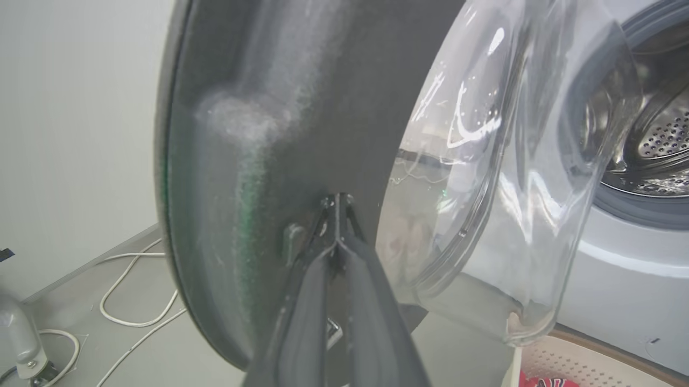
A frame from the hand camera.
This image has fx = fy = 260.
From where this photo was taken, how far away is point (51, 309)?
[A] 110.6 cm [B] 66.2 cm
B
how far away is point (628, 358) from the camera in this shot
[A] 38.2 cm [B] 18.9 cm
A
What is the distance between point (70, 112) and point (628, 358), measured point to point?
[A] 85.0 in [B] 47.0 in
B
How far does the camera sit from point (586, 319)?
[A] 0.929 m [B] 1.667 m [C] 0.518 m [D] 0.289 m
C
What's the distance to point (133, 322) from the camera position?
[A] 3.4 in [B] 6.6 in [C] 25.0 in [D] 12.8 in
C
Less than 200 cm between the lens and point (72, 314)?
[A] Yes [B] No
A
